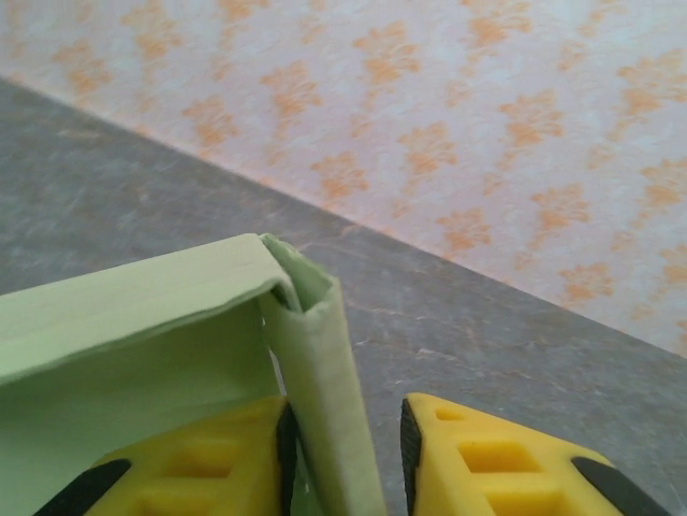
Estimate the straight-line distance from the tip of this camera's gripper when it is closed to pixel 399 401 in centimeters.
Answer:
19.7

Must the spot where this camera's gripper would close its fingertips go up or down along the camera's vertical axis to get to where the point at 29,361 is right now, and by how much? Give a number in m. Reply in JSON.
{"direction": "up", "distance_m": 0.021}

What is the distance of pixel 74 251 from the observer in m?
0.279

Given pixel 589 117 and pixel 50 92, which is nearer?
pixel 589 117

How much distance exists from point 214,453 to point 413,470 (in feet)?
0.126

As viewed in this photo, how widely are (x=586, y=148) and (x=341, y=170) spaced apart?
23.0 centimetres

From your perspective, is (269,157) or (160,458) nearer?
(160,458)

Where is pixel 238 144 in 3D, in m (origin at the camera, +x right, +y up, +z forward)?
(-0.113, 0.114, 0.435)

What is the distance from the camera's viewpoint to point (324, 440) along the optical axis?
0.067 metres

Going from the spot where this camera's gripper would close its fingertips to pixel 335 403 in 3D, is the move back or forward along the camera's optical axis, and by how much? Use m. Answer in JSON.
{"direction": "back", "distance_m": 0.030}

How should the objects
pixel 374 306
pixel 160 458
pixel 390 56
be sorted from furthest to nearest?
1. pixel 390 56
2. pixel 374 306
3. pixel 160 458

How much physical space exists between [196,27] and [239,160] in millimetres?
128

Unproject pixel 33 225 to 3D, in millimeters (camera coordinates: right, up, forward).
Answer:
(-215, 20, 285)

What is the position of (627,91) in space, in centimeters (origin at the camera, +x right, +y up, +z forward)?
(23.7, 13.7, 35.2)

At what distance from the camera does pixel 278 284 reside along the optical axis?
6.6 centimetres

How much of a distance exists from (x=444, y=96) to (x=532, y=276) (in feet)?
0.706

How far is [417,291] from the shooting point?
15.19 inches

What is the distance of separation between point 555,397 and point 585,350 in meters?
0.099

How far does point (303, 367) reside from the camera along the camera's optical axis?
6.4 cm

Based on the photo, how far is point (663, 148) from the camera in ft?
1.209

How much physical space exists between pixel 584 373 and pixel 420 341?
0.168 metres

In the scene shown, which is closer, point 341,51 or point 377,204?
point 341,51

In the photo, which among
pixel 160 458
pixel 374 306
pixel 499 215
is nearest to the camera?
pixel 160 458

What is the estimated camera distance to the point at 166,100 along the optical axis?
0.425 metres

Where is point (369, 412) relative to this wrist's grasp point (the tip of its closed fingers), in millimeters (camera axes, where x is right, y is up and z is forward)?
(13, -63, 168)

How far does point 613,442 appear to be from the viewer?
0.318 metres

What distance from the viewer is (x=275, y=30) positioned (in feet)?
1.233
